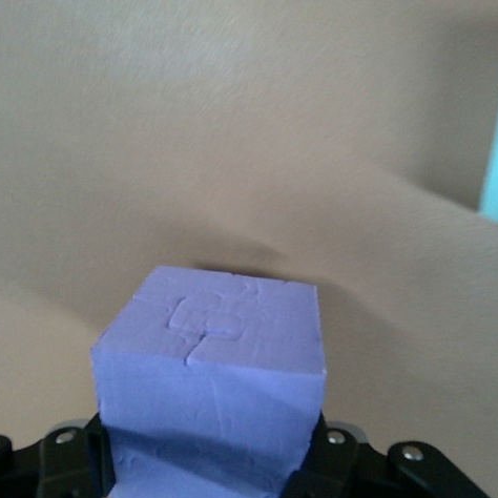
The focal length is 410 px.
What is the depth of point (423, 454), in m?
0.10
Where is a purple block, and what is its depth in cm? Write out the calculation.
Location: (210, 367)
Opposite edges: (96, 385), (324, 385)
Span in the image = 324 − 96 = 228 px
Actual span ≈ 6.1 cm
Distance from the camera = focal length × actual span ÷ span in the image = 410 × 6.1 ÷ 228 = 11.0 cm
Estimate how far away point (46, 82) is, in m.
0.18
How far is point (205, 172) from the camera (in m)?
0.18
